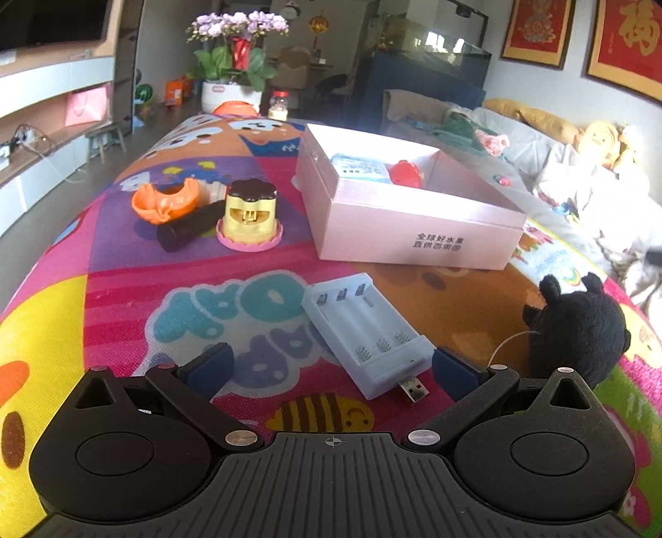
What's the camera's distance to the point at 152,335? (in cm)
14.5
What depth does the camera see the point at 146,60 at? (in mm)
2198
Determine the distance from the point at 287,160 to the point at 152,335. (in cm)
32.3
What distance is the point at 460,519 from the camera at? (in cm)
3.5
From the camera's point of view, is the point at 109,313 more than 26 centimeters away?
no
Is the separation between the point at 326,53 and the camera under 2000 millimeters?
no
